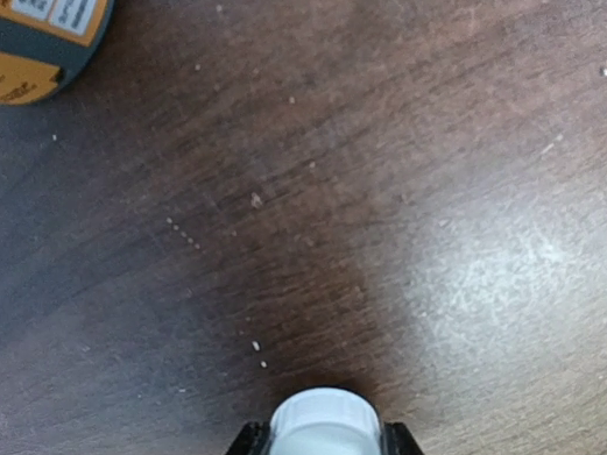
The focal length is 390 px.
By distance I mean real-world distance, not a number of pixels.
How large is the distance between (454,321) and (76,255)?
105mm

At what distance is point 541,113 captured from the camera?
0.271 ft

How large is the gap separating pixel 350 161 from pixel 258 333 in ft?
0.161

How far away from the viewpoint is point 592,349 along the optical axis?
94 mm

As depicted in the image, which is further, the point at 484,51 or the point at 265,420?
the point at 265,420

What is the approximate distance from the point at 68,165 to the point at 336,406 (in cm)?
9.4

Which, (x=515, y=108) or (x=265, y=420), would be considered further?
(x=265, y=420)

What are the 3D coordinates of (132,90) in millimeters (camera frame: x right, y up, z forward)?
(-43, 35, 89)

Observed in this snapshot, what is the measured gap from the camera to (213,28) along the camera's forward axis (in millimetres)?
85

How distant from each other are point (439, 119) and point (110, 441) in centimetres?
14.3

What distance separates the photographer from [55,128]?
0.092 meters

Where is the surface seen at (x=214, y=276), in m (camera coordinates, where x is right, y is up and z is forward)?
(-0.022, -0.012, 0.096)

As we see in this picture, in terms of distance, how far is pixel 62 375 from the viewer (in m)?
0.107

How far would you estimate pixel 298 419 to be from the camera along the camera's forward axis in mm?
85

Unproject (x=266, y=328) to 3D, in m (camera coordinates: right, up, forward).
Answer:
(-0.010, -0.026, 0.098)

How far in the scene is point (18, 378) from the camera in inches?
4.34

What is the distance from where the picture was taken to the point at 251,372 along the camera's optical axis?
0.101m

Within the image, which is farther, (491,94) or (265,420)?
(265,420)

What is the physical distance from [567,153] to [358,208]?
0.057 meters

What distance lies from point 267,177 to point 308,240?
0.018 metres

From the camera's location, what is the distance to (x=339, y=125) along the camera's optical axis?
0.087 meters
